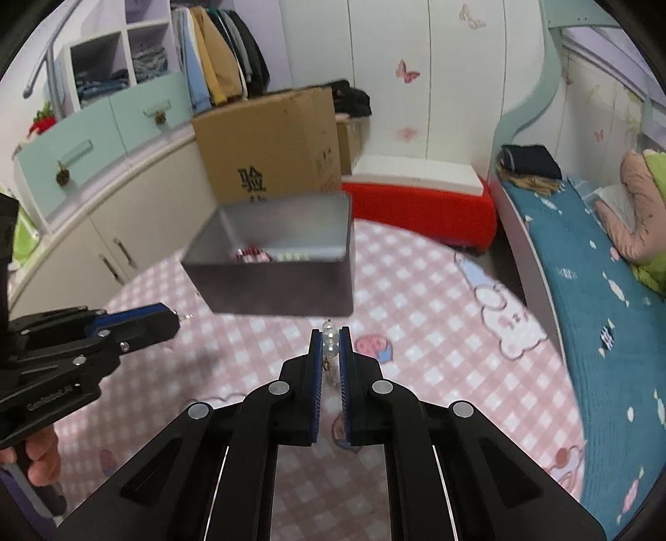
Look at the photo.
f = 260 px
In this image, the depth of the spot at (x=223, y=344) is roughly 21.4 centimetres.
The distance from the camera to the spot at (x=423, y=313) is 21.4 centimetres.
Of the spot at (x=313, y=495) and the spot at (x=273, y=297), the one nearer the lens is the spot at (x=313, y=495).
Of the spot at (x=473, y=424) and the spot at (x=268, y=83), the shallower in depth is the spot at (x=473, y=424).
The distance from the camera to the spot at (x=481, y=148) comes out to 111.0 centimetres.
